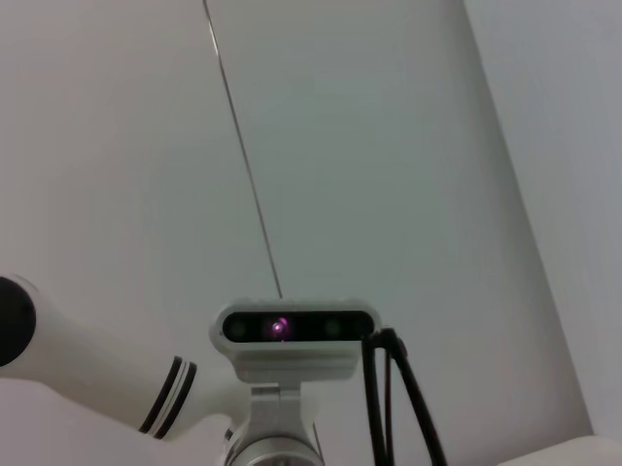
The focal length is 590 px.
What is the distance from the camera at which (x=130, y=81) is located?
72.1cm

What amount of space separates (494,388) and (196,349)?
0.396 metres

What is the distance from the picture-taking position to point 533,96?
0.732m

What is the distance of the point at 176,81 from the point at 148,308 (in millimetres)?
282

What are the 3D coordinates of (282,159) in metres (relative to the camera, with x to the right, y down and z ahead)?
(-0.045, -0.097, 0.757)

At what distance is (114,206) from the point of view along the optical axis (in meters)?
0.714

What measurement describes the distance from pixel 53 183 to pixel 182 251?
16.8cm

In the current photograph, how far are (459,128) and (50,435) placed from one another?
64.2 cm

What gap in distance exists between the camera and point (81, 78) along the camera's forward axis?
28.03 inches

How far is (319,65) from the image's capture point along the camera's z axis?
0.771 metres

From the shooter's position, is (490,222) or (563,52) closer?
(563,52)

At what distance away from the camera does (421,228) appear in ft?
2.585

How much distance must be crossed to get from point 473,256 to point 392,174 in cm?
15.8

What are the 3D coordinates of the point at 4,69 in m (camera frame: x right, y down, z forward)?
(-0.368, -0.195, 0.698)

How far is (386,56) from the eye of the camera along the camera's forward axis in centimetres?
78.9

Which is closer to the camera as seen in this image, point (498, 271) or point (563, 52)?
point (563, 52)

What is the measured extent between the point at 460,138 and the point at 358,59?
0.573 feet

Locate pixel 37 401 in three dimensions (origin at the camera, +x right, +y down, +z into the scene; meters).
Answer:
(-0.326, 0.195, 0.693)

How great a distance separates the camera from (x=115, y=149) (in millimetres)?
717

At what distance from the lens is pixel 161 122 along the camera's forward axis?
72.7cm
